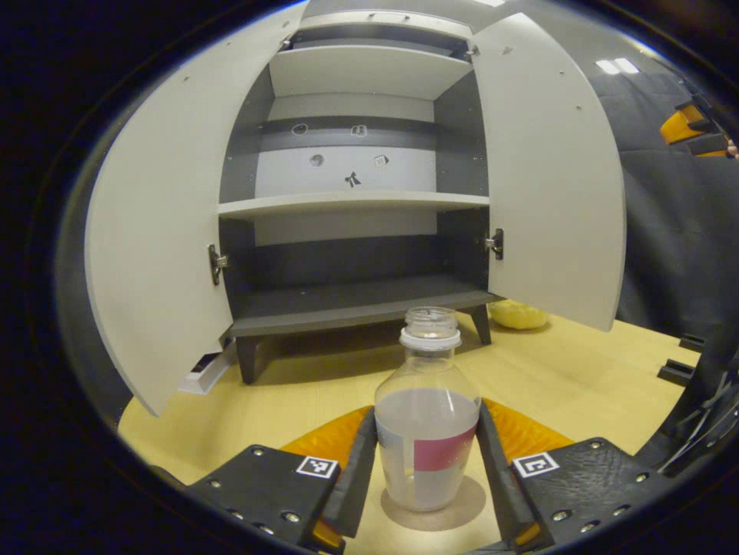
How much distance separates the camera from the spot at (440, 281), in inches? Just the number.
22
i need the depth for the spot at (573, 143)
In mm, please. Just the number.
203
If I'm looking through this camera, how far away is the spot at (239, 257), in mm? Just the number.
450
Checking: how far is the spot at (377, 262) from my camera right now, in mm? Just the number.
656
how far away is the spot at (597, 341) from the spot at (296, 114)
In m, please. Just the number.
1.06
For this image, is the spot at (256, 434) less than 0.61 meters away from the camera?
Yes
